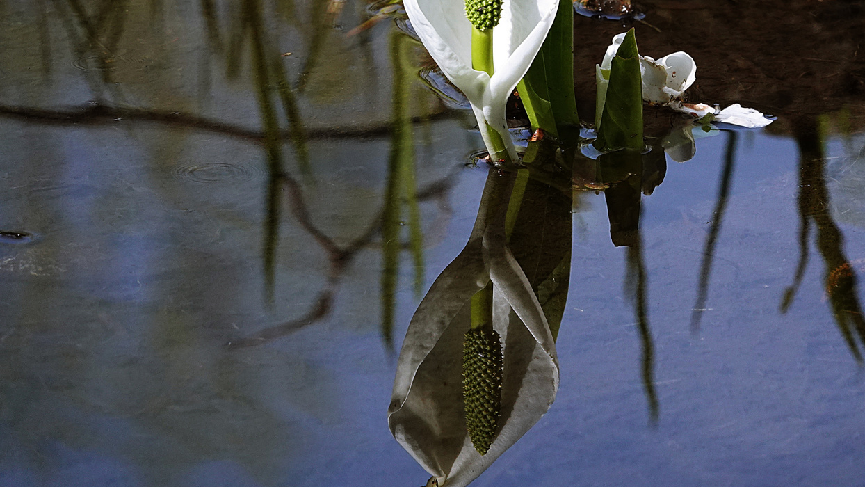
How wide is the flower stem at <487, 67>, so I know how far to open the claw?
0.010 meters
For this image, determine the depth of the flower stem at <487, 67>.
0.808 meters
